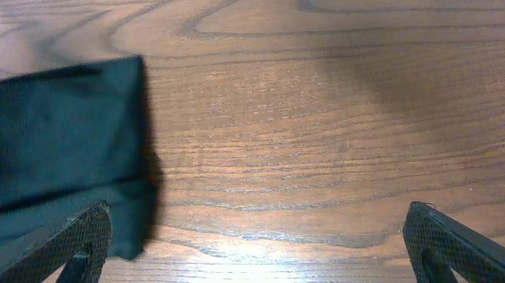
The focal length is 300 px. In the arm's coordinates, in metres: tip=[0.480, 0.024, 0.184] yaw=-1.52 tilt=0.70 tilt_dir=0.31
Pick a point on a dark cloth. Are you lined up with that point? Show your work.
Dark cloth: pixel (55, 121)
Where the gripper would land if lowered straight down: (301, 202)
Error right in the picture ~ -0.267 m
Error up in the picture ~ 0.085 m
Picture right, in the arm's axes = (cos(yaw), sin(yaw)) = (cos(-1.52), sin(-1.52)) = (0.051, -0.999)
Picture up, in the arm's axes = (-sin(yaw), cos(yaw)) = (0.999, 0.051)
Move = error right * picture right + error up * picture up = -0.267 * (0.051, -0.999) + 0.085 * (0.999, 0.051) = (0.071, 0.271) m
Goal = tip + move = (0.480, 0.024) + (0.071, 0.271) = (0.551, 0.295) m
Distance to move = sqrt(0.071**2 + 0.271**2) = 0.280 m
Lined up (within 0.02 m)? 0.280 >= 0.02, so no
